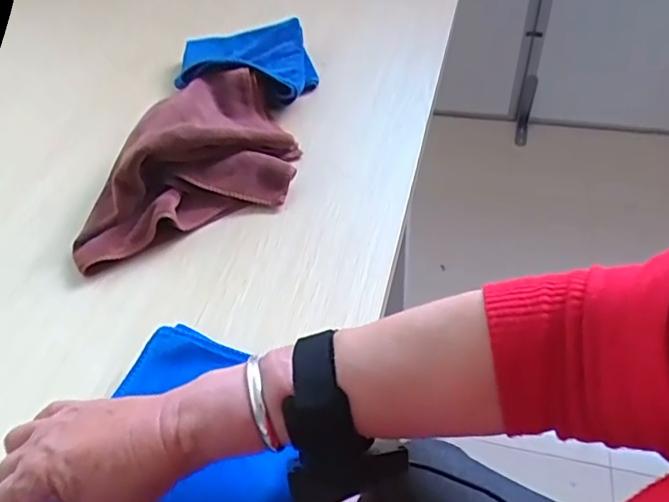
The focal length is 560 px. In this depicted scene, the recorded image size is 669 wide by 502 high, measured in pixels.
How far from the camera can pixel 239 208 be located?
1.824 ft

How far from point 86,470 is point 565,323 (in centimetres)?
25.4

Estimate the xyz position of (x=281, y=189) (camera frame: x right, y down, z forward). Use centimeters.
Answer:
(-5.2, -6.1, 56.0)

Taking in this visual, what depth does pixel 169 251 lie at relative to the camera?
1.718 feet

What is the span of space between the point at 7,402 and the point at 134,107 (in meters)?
0.408

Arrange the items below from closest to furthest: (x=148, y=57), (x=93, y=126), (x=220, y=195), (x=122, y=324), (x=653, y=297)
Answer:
(x=653, y=297) < (x=122, y=324) < (x=220, y=195) < (x=93, y=126) < (x=148, y=57)

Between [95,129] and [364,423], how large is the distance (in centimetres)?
54.0

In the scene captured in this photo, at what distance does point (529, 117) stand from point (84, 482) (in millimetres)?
2170

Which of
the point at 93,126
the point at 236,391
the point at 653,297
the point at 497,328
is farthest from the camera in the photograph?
the point at 93,126

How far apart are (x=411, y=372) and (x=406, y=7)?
849mm

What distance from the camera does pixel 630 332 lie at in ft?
0.790

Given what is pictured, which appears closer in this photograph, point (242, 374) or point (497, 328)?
point (497, 328)

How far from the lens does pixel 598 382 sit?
0.249 m

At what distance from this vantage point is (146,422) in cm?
30.6

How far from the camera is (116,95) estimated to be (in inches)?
28.81

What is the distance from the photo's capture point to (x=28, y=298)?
1.621 ft

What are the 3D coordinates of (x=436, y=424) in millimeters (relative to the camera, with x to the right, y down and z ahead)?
(52, 90, 290)

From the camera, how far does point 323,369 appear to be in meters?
0.291

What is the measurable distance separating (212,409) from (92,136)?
1.581ft

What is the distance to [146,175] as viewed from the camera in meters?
0.557

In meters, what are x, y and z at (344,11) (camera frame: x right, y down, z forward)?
(0.018, -0.431, 1.010)

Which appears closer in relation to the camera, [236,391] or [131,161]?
[236,391]

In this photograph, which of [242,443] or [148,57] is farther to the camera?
[148,57]
